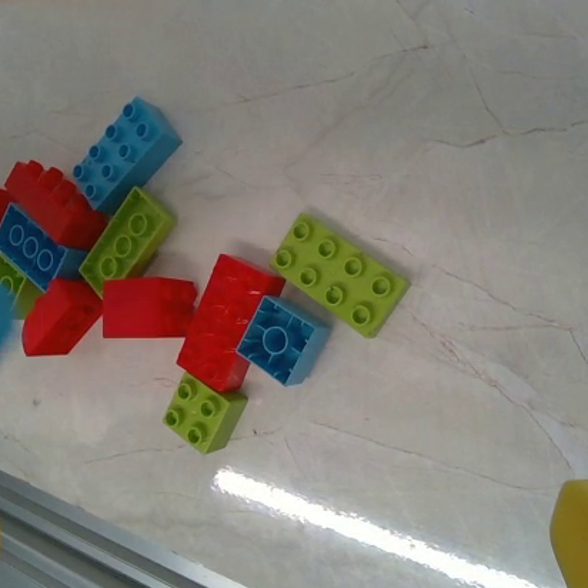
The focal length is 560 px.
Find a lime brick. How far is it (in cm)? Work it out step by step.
Location: (204, 414)
Edge pixels: (173, 401), (232, 428)
Size in pixels = √((232 - 173)² + (428 - 401)²) = 65 px
Physical size ≈ 3.4 cm
Depth = focal length · physical size / size in pixels = 560 · 3.4 / 65 = 29.3 cm
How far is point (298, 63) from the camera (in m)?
0.291
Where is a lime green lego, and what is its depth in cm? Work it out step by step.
Location: (316, 257)
Edge pixels: (284, 240), (391, 311)
Size in pixels = √((391 - 284)² + (311 - 240)²) = 128 px
Physical size ≈ 6.4 cm
Depth = focal length · physical size / size in pixels = 560 · 6.4 / 128 = 28.0 cm
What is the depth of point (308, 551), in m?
0.276
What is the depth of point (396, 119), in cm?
26.6
